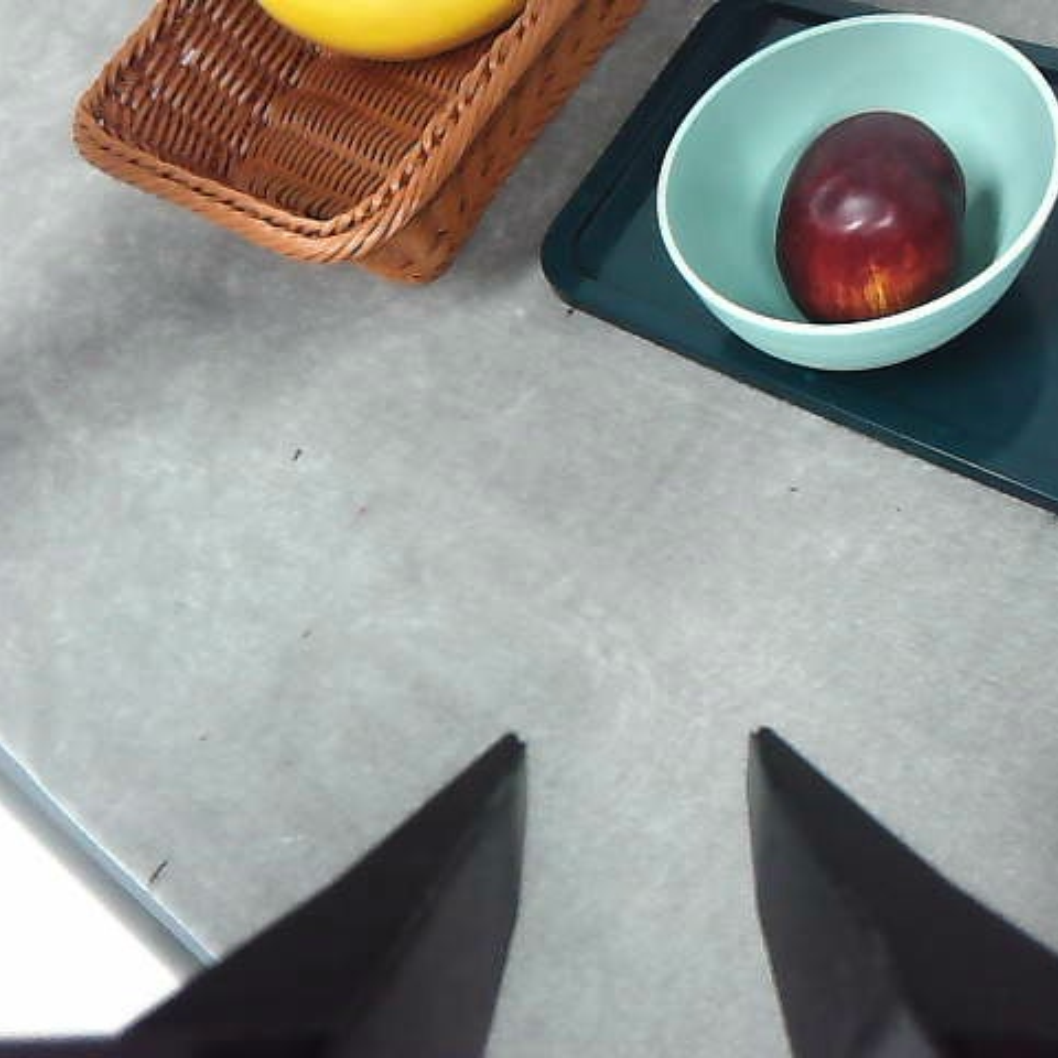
Question: Please tell me the depth of the apple located at x=871, y=199 as seen from the camera. Give it in inches.
Answer: 11.5 inches

Question: I'd like to know the width of the teal bowl located at x=940, y=71. Give it in inches.
Answer: 4.6 inches

Question: Let me know the depth of the teal bowl located at x=940, y=71. Give it in inches.
Answer: 12.5 inches

